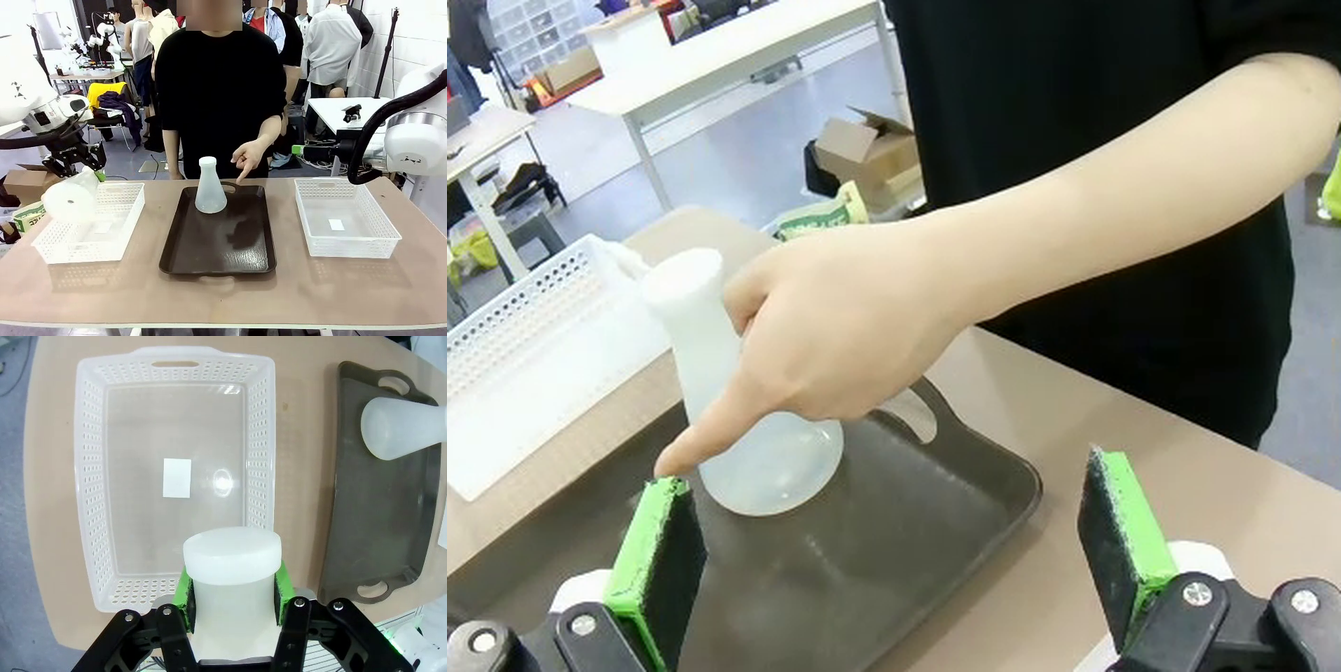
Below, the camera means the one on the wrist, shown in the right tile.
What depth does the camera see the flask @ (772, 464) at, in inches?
16.7
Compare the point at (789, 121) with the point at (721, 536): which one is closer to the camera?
point at (721, 536)
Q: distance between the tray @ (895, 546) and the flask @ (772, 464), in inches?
3.6
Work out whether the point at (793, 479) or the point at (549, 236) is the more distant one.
point at (549, 236)
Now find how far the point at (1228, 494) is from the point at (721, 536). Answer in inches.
12.8
